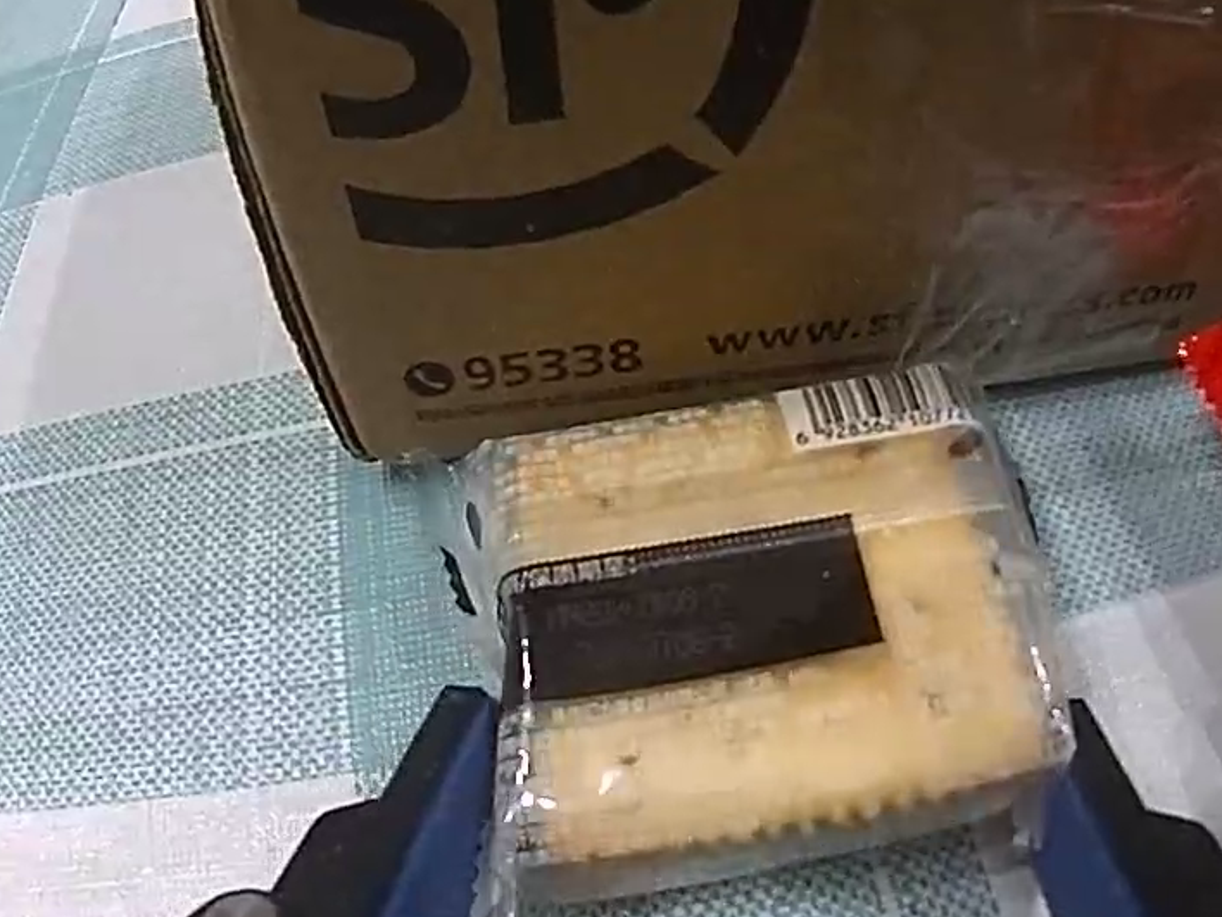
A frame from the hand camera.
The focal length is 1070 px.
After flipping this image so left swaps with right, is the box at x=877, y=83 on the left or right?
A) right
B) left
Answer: B
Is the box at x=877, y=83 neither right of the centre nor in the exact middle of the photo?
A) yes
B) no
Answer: B
